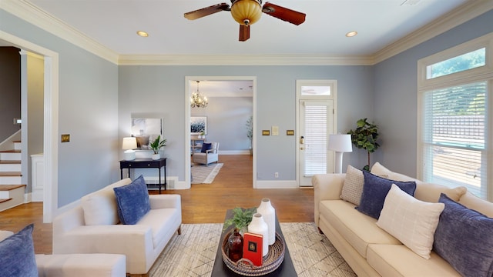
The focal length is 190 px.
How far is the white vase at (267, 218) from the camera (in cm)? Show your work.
Endpoints: (261, 200), (275, 240)
Actual span ≈ 33.3 cm
Span in the image = sqrt((275 - 261)^2 + (240 - 200)^2) = 42 px
Depth = focal length * actual span / span in the image = 190 * 33.3 / 42 = 150.6 cm
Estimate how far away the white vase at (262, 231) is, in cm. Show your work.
Endpoints: (256, 212), (264, 257)
Actual span ≈ 31.6 cm
Span in the image = sqrt((264 - 256)^2 + (257 - 212)^2) = 46 px
Depth = focal length * actual span / span in the image = 190 * 31.6 / 46 = 130.5 cm
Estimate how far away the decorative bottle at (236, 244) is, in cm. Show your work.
Endpoints: (235, 227), (235, 262)
Actual span ≈ 24.7 cm
Span in the image = 262 - 227 = 35 px
Depth = focal length * actual span / span in the image = 190 * 24.7 / 35 = 134.1 cm
